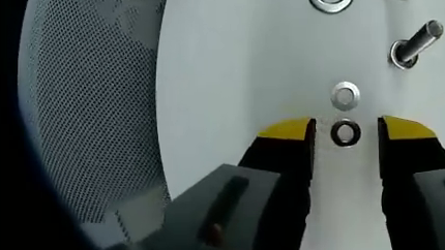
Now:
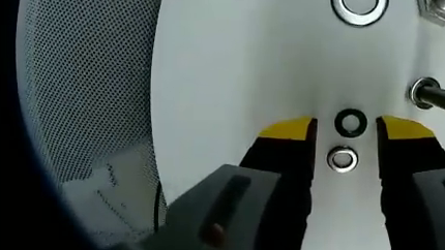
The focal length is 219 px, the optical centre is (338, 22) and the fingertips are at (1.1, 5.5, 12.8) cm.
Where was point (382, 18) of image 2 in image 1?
[352, 2]
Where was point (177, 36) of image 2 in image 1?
[178, 58]
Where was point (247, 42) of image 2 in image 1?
[243, 46]
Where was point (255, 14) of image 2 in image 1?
[246, 21]
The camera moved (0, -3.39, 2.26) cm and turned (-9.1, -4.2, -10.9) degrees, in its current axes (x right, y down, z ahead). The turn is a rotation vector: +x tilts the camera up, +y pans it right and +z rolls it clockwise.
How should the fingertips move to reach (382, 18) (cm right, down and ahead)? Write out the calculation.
Same point in image 1: (352, 2)
Lens distortion: small
Without the rotation = (352, 2) rotated by (9.1, 4.2, 10.9) degrees = (376, -29)
Shift in y = -29 − 18 = -47 px
Pixels from centre = -29 − 22 = -51 px
Depth = (focal length × move down − pixels from centre × move ahead) / shift = (219 × (-3.39) − (-51) × 2.26) / (-47) = (-742.41 − (-115.26)) / (-47) = -627.15 / (-47) = 13.3 cm
Right of the camera = (x − centre x) × depth / focal length = (382 − 338) × 13.3 / 219 = 2.7 cm
Down from the camera = (y − centre y) × depth / focal length = (18 − 22) × 13.3 / 219 = -0.2 cm
From the fingertips = (right, down, depth) − fingertips = (2.7, -0.2, 13.3) − (1.1, 5.5, 12.8) = (1.6, -5.7, 0.5) cm
Would closing now pinch that exact spot? no
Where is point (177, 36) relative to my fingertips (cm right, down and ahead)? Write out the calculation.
Same point in image 1: (178, 58)
Lens distortion: too large to triangulate
Estimated depth ≈ 13.5 cm
Right of the camera ≈ -12.5 cm
Down from the camera ≈ 1.1 cm
From the fingertips = (right, down, depth) − fingertips = (-12.5, 1.1, 13.5) − (1.1, 5.5, 12.8) = (-13.6, -4.4, 0.7) cm
Would closing now pinch that exact spot? no
